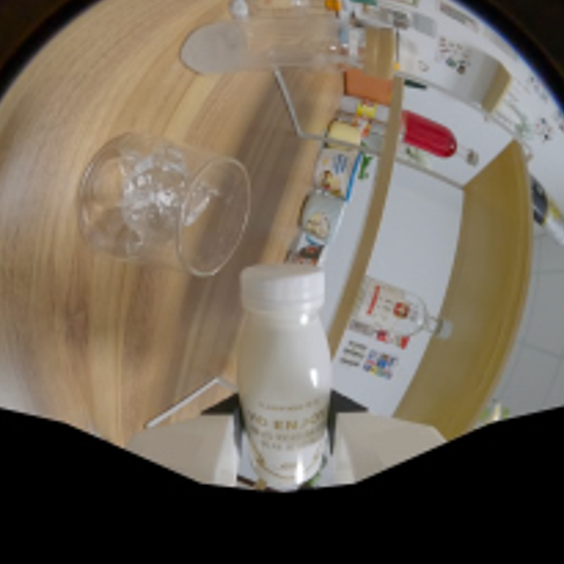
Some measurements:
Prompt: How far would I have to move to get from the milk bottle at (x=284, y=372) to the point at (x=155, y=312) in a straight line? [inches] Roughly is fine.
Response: 6 inches

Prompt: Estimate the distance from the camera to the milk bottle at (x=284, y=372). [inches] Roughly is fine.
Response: 4 inches

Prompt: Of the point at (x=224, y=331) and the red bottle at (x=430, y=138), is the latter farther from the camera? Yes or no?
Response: no

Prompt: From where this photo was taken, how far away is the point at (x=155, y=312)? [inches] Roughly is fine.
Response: 8 inches

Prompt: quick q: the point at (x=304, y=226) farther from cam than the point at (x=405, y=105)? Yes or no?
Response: no

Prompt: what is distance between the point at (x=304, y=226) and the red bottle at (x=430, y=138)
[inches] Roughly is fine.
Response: 17 inches

